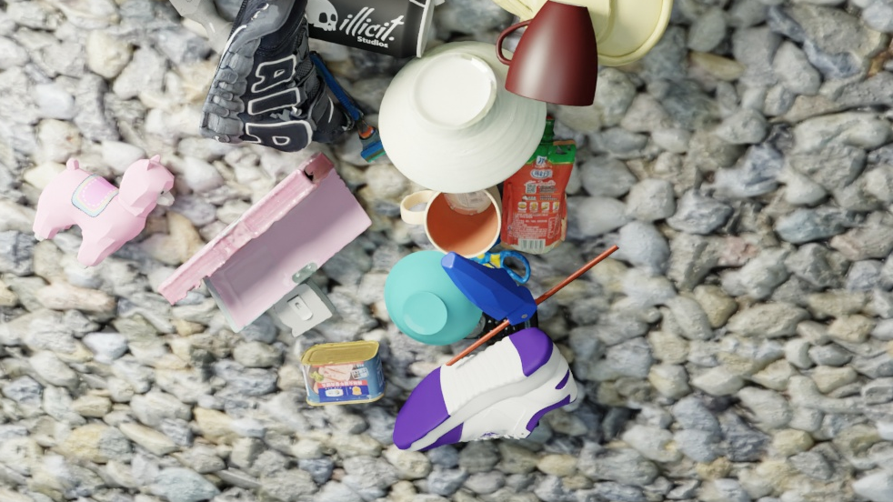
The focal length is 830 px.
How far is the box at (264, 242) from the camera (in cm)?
95.8
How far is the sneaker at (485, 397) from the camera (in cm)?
101.6
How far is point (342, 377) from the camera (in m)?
1.00
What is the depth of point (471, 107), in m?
0.82
